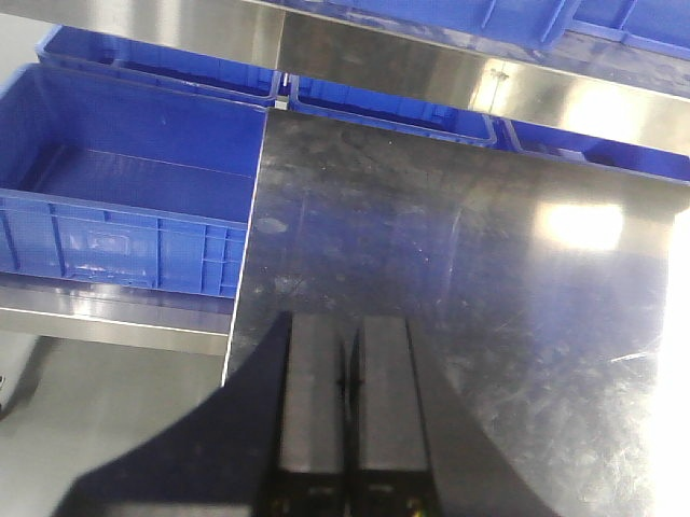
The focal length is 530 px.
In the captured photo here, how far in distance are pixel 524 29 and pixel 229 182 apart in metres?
0.642

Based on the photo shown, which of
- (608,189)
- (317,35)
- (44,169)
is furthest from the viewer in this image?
(44,169)

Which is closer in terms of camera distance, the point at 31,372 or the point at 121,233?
the point at 121,233

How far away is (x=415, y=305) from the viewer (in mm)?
385

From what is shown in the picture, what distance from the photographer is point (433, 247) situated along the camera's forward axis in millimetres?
431

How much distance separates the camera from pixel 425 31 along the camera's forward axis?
440 mm

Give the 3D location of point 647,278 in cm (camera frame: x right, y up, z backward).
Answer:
(26.9, -3.6, -46.1)

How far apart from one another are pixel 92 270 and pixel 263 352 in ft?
2.378

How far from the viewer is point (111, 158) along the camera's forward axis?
970mm

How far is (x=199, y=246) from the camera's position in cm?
71.8

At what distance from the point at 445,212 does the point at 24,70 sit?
740 millimetres

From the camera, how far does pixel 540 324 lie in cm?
39.4

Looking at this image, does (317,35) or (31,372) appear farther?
(31,372)

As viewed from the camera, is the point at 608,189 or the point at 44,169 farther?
the point at 44,169

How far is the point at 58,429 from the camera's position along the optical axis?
991 millimetres

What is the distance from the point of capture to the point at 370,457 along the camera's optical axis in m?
0.077

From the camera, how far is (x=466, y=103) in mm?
463

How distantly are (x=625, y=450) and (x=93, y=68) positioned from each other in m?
0.935

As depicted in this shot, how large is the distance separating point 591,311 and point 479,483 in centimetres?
39.3

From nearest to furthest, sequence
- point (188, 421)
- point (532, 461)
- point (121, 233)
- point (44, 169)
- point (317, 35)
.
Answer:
1. point (188, 421)
2. point (532, 461)
3. point (317, 35)
4. point (121, 233)
5. point (44, 169)

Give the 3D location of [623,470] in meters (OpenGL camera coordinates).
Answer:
(0.180, -0.145, -0.333)

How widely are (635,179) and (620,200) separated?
61 mm

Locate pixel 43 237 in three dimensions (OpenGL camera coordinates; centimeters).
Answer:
(-38.0, -0.2, -70.9)
